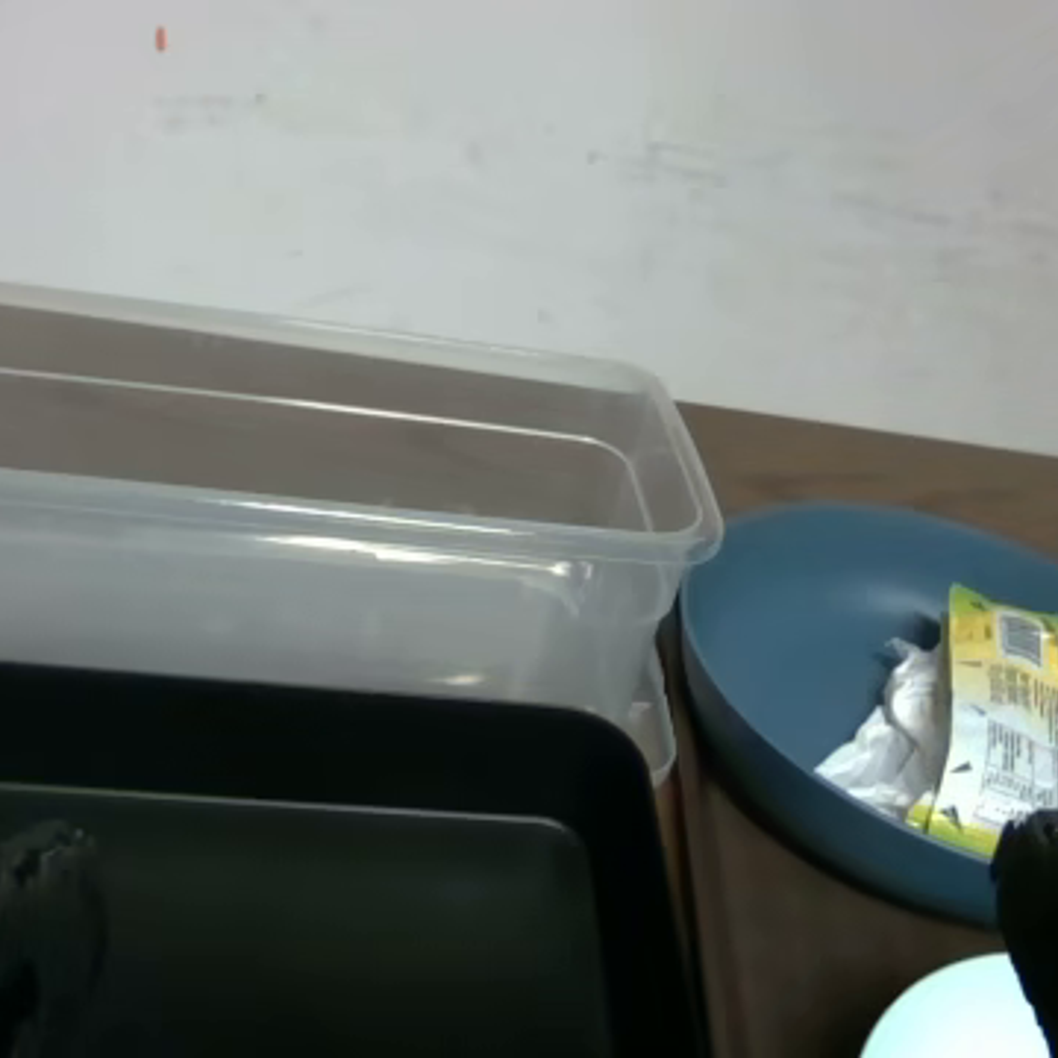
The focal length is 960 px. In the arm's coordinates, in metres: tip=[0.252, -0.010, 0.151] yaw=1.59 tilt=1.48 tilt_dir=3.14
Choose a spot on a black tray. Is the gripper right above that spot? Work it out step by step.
Black tray: at (383, 880)
Going straight down, the gripper lands: below the image
Gap right in the image: about -0.018 m
Gap up in the image: about 0.123 m
Image right, in the arm's axes = (cos(yaw), sin(yaw)) = (cos(1.59), sin(1.59)) = (-0.019, 1.000)
Image up, in the arm's axes = (-sin(yaw), cos(yaw)) = (-1.000, -0.019)
Move = gap right * image right + gap up * image up = -0.018 * (-0.019, 1.000) + 0.123 * (-1.000, -0.019) = (-0.123, -0.020) m
Goal = tip + move = (0.252, -0.010) + (-0.123, -0.020) = (0.129, -0.030) m
Length of the move = sqrt((-0.123)^2 + (-0.020)^2) = 0.125 m
Lined up (within 0.02 m)? 0.125 >= 0.02, so no
